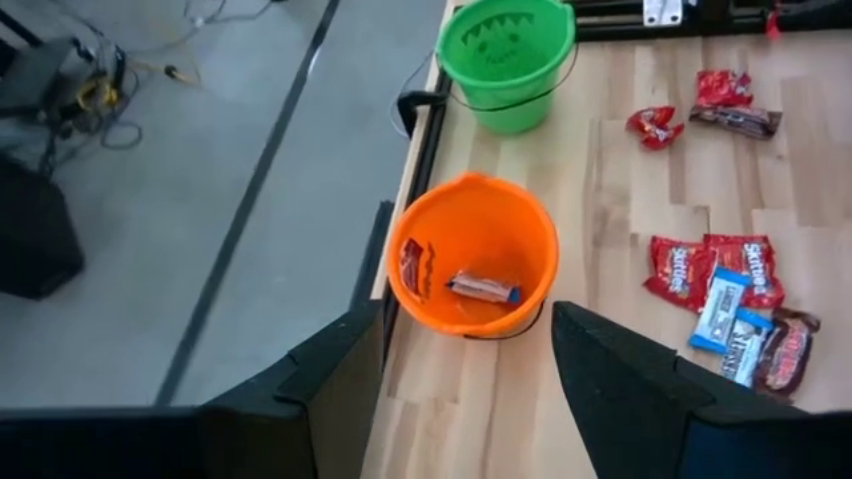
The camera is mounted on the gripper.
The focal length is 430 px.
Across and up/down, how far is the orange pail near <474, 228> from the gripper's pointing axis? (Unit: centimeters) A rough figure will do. Right: 4 centimeters, down: 10 centimeters
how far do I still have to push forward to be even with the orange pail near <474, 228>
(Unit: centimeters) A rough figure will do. 39 centimeters
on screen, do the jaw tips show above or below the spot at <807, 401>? Above
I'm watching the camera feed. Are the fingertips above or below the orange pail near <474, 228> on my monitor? Below
